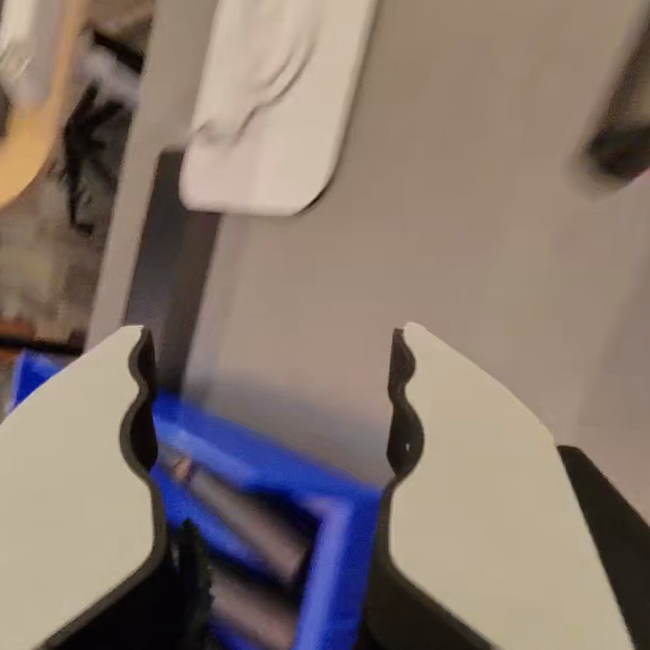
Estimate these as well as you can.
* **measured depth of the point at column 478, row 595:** 2.6 in
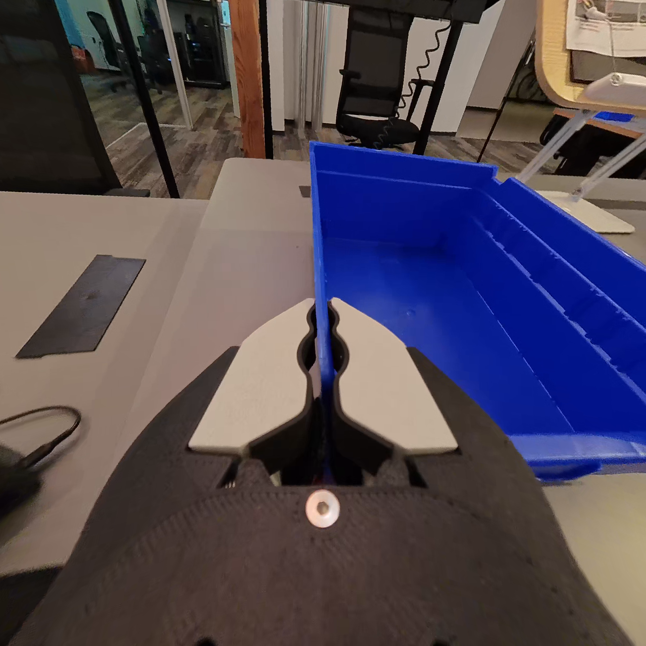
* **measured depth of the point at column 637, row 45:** 13.2 in
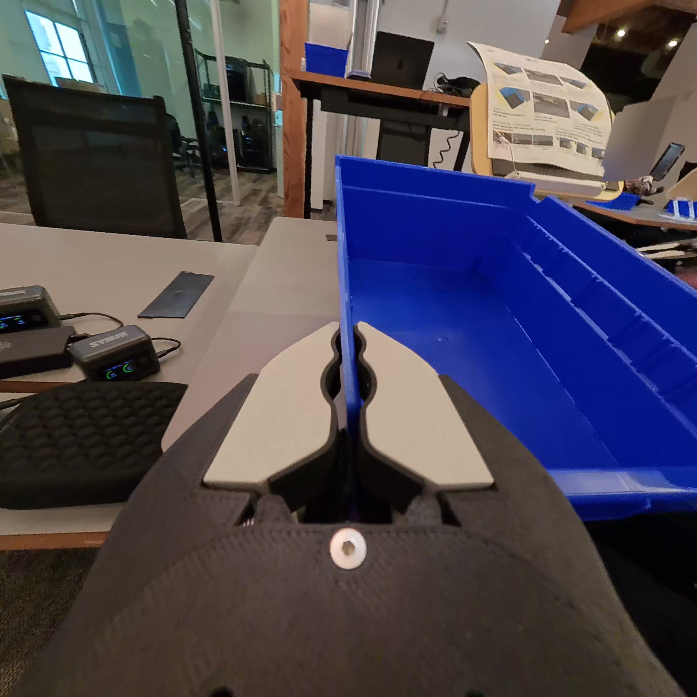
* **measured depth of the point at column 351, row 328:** 5.0 in
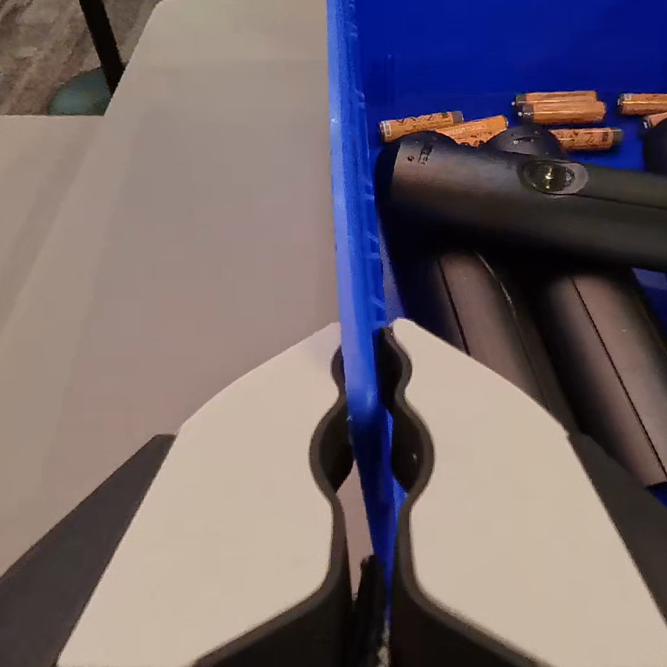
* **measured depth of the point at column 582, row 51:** 13.1 in
